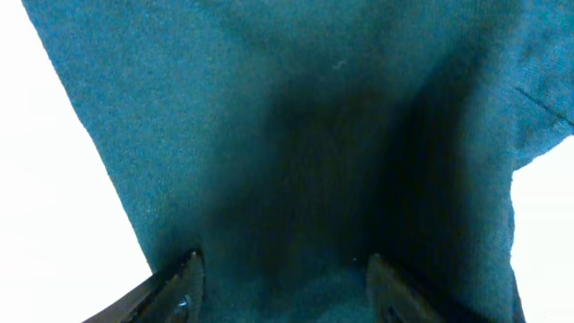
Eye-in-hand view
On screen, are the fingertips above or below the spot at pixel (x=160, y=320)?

above

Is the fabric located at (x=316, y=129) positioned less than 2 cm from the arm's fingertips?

no

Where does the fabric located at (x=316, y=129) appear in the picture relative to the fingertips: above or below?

above

